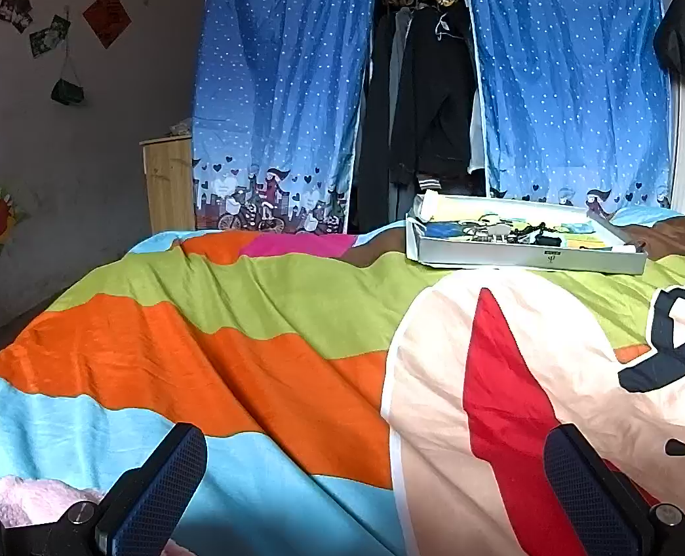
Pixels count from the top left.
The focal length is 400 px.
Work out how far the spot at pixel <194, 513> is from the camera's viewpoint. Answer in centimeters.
21.6

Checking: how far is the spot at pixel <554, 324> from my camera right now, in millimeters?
428

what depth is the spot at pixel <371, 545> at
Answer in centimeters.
19.8

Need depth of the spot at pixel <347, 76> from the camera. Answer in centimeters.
112.6

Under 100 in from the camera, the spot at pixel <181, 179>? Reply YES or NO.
YES

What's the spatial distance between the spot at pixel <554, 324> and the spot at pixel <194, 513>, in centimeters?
42.1

